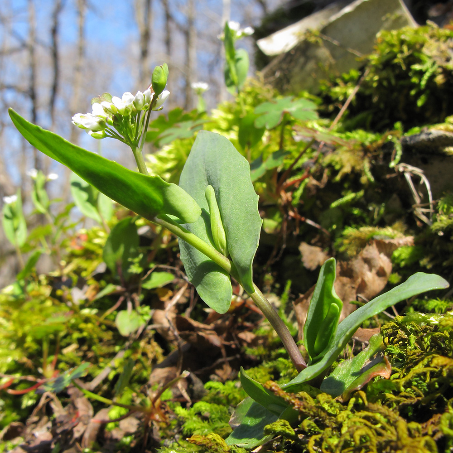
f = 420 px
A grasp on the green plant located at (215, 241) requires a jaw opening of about 2.8 inches.
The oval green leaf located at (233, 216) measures 0.6 inches across.
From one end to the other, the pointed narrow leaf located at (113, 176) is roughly 1.5 inches.
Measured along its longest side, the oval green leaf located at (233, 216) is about 1.4 inches.
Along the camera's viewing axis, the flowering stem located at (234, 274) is 3.3 inches out.
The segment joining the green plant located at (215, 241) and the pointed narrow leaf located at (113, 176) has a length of 1.0 inches.
